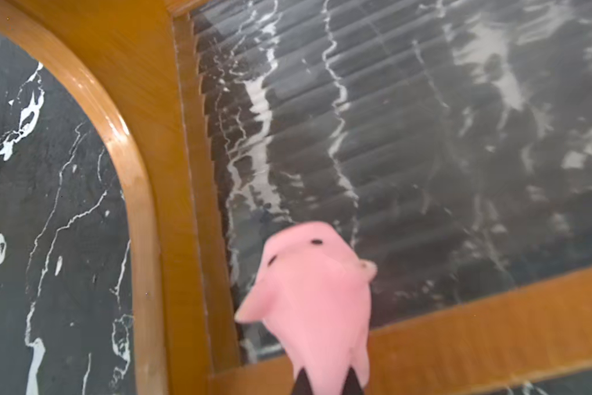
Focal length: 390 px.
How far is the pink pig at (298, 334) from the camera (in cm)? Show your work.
Real size ≈ 3.2 cm
Endpoints: (237, 310), (368, 362)
Apparent size = √((368 − 237)² + (362 − 310)²) = 141 px
Distance from the camera = focal length × real size / apparent size = 390 × 3.2 / 141 = 8.9 cm
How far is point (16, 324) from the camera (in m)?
0.183
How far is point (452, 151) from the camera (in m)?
0.139
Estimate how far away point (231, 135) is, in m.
0.169
